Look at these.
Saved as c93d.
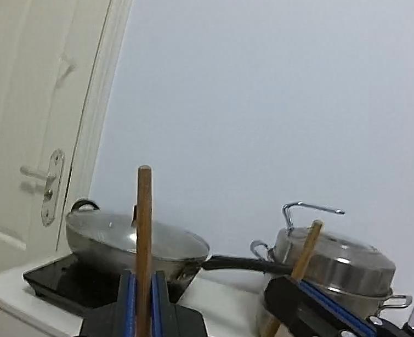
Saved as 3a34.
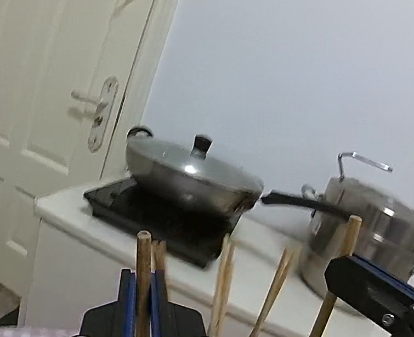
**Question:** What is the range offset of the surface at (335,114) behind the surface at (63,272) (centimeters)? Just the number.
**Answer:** 33.1

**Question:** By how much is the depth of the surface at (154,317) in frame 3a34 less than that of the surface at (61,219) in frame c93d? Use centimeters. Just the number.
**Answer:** 91.5

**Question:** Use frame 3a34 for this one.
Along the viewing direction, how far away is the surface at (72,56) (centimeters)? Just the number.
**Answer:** 106.3

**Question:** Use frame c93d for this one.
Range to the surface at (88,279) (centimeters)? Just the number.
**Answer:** 62.0

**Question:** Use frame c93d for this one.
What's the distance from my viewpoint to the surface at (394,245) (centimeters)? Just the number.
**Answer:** 86.6

